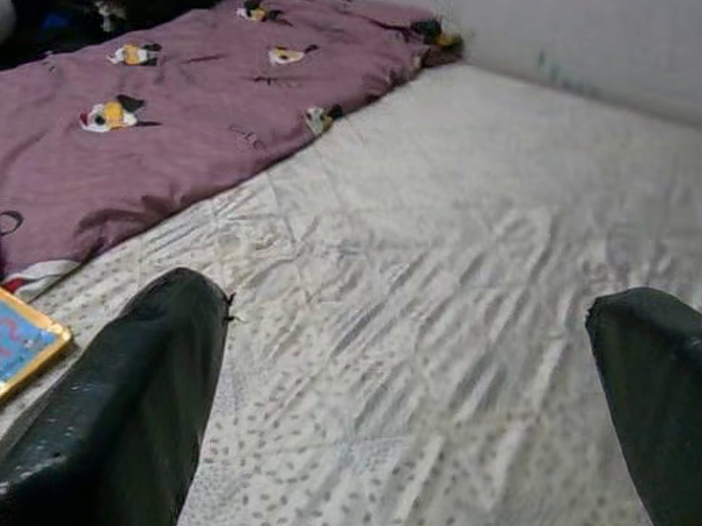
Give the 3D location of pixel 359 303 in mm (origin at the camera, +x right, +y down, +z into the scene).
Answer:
(9, 48, 662)

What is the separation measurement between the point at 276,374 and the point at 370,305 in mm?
149

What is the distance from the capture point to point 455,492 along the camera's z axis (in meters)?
0.477

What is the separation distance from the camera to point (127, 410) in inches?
2.45

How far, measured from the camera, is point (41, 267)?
64.6 cm

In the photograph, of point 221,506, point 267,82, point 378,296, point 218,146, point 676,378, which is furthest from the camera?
point 267,82

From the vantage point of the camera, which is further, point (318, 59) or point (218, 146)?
point (318, 59)

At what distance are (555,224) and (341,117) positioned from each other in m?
0.464

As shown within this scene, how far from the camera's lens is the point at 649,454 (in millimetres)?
83

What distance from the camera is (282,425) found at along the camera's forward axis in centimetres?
51.7

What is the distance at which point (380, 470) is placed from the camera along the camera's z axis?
0.487m

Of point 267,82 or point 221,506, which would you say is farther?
point 267,82

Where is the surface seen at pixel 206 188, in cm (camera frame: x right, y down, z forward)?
(-20.9, -10.6, 81.8)

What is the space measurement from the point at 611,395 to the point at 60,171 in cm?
85.8

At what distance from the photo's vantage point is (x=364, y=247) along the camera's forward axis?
75.4 cm

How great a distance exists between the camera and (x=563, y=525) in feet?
1.511

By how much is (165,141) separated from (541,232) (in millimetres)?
600

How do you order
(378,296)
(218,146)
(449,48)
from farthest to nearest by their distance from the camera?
(449,48) → (218,146) → (378,296)

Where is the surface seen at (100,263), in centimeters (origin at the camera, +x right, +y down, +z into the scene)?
(-30.3, 0.2, 68.4)

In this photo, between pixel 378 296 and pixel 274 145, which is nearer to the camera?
pixel 378 296

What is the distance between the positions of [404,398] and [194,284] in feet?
1.603

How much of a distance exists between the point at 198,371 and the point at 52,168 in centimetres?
84.5

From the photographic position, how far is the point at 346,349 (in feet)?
1.971
